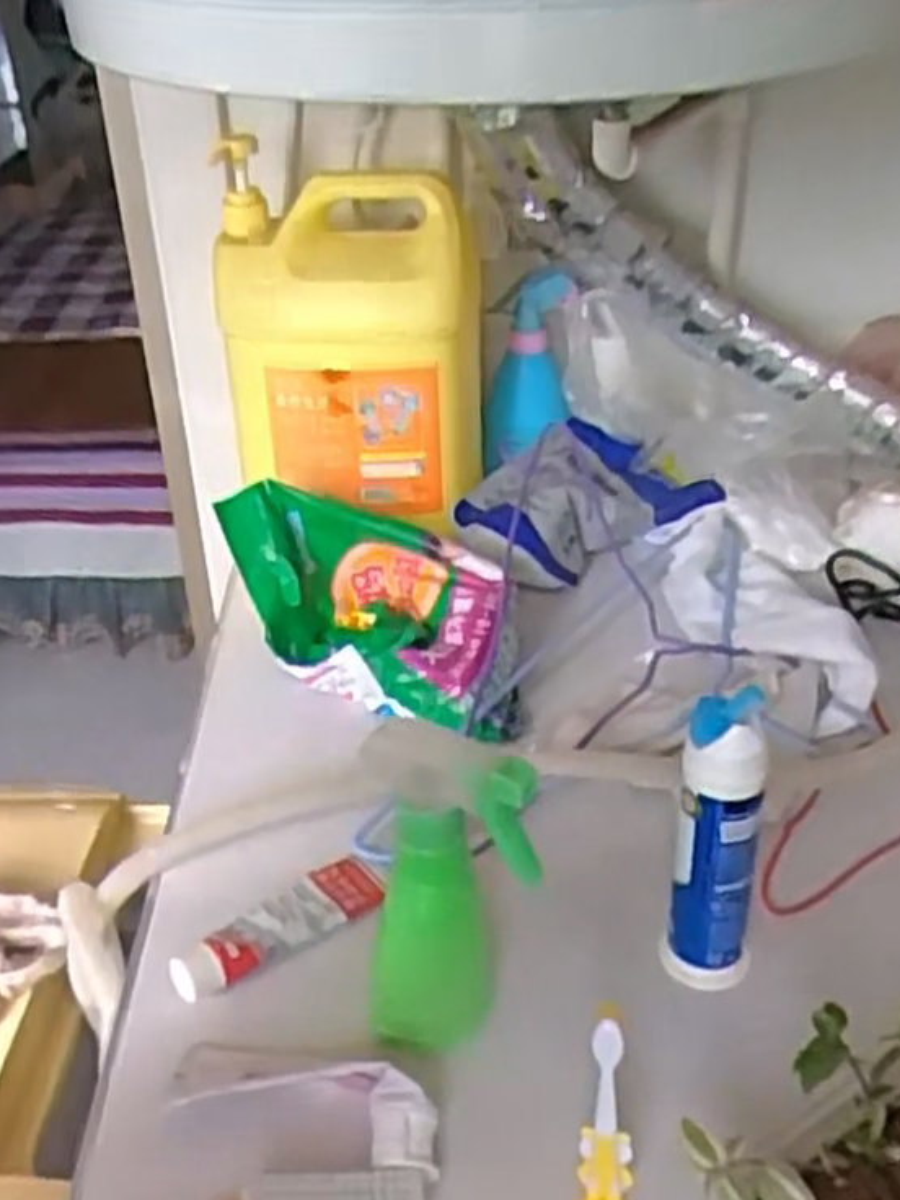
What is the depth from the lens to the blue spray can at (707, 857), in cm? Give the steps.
Edge pixels: (732, 690), (704, 991)
Real size across the line of sight ≈ 14.7 cm
Size in pixels = √((732 - 704)² + (991 - 690)²) = 302 px
Focal length ≈ 1270 px
Distance from the camera = focal length · real size / size in pixels = 1270 · 14.7 / 302 = 61.8 cm
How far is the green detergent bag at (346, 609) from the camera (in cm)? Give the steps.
Edge pixels: (214, 512), (509, 604)
Real size across the line of sight ≈ 21.1 cm
Size in pixels = √((509 - 214)² + (604 - 512)²) = 309 px
Distance from the camera = focal length · real size / size in pixels = 1270 · 21.1 / 309 = 86.7 cm
